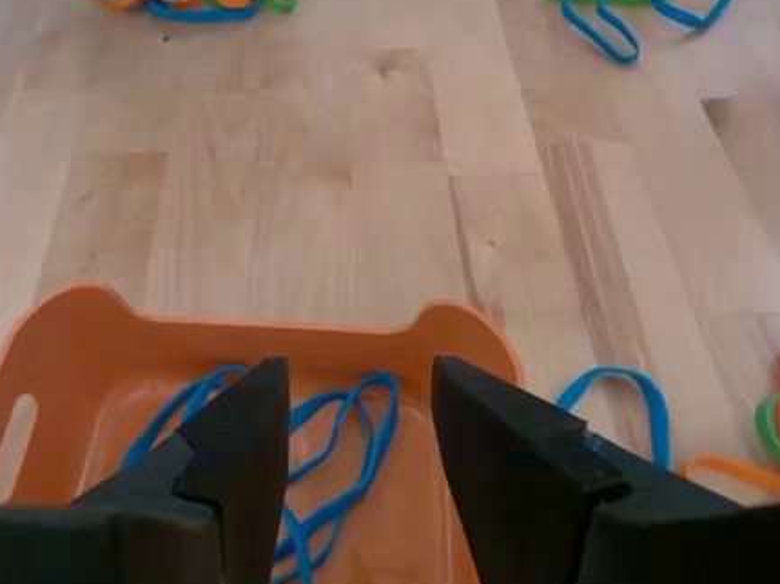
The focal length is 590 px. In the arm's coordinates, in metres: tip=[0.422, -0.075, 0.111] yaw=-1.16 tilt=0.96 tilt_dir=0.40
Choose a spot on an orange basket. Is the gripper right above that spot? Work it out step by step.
Orange basket: pixel (98, 358)
Where the gripper would land: (338, 531)
Error right in the picture ~ -0.085 m
Error up in the picture ~ 0.053 m
Picture right, in the arm's axes = (cos(yaw), sin(yaw)) = (cos(-1.16), sin(-1.16)) = (0.399, -0.917)
Picture up, in the arm's axes = (-sin(yaw), cos(yaw)) = (0.917, 0.399)
Move = error right * picture right + error up * picture up = -0.085 * (0.399, -0.917) + 0.053 * (0.917, 0.399) = (0.015, 0.099) m
Target = tip + move = (0.422, -0.075) + (0.015, 0.099) = (0.437, 0.024) m
Distance to move = sqrt(0.015**2 + 0.099**2) = 0.100 m
Lined up (within 0.02 m)? 0.100 >= 0.02, so no
